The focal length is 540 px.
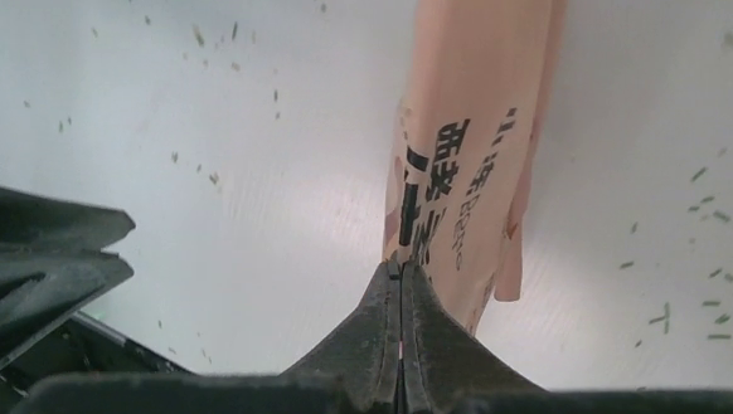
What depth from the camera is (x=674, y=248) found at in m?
0.318

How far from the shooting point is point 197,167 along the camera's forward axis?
0.442m

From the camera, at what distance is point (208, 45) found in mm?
398

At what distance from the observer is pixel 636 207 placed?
12.54 inches

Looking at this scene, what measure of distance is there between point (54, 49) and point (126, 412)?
1.653 ft

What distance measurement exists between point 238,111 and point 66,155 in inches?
7.58

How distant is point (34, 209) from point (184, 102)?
164 millimetres

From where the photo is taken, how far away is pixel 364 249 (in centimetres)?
40.8

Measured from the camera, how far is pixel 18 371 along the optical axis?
0.519 metres

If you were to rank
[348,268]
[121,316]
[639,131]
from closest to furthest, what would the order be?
[639,131], [348,268], [121,316]

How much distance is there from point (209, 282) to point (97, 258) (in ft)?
0.746

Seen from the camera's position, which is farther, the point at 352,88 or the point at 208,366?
the point at 208,366

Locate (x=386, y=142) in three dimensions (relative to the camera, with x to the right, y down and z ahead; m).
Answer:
(0.014, -0.044, 0.371)

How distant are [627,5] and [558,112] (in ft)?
0.224

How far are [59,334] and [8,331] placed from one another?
1.128ft

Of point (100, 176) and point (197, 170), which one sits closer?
point (197, 170)

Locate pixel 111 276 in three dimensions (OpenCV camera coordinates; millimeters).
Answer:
(-120, 33, 266)

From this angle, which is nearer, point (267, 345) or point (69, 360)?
point (267, 345)

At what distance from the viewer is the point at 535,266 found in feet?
1.175

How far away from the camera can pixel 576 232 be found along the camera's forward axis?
1.113 ft

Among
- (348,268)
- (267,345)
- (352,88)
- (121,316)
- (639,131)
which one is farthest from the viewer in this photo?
(121,316)

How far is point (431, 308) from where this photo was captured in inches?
4.24

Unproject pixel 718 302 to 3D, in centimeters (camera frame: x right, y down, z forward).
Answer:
(21.8, 5.9, 31.8)
